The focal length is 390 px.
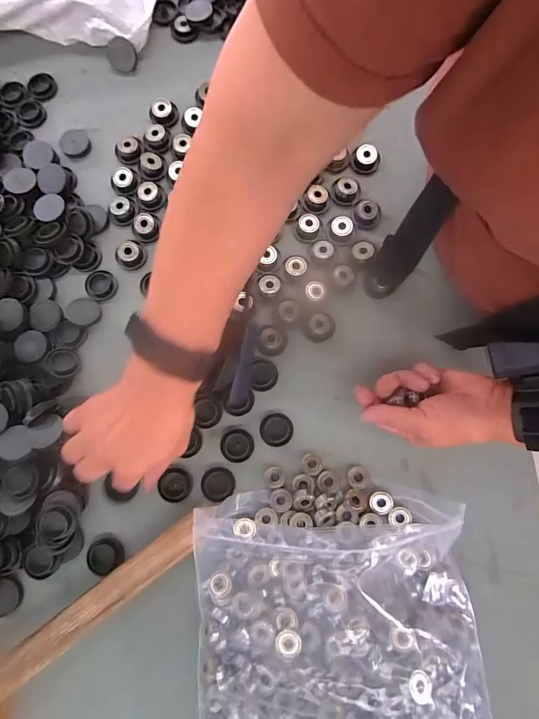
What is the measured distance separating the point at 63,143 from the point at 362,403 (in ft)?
1.415

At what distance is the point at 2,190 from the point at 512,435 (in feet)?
1.798

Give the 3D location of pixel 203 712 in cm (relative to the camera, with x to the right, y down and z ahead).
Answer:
(-5.3, 29.0, 30.8)

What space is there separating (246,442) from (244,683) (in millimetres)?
191

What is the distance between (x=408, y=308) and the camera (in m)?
0.398

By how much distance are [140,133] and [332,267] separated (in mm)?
272

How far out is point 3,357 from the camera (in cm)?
38.3

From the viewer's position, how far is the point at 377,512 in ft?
1.166

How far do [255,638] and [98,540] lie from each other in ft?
0.543

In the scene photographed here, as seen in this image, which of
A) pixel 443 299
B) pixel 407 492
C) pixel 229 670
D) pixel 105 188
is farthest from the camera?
pixel 105 188

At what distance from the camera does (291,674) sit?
0.985 feet

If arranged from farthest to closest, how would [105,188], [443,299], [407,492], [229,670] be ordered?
[105,188]
[443,299]
[407,492]
[229,670]

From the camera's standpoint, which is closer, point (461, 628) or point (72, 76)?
point (461, 628)

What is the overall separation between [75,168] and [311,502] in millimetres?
440

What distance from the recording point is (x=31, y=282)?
403 millimetres

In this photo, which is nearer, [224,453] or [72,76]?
[224,453]

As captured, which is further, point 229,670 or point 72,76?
point 72,76

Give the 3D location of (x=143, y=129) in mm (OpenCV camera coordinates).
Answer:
(-144, -261, 453)

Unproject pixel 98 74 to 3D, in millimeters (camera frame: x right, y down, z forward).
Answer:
(-201, -333, 470)

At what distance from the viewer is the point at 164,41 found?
48.2cm

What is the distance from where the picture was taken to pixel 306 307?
398mm

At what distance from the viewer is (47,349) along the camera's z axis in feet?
1.295

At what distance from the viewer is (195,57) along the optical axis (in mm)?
479
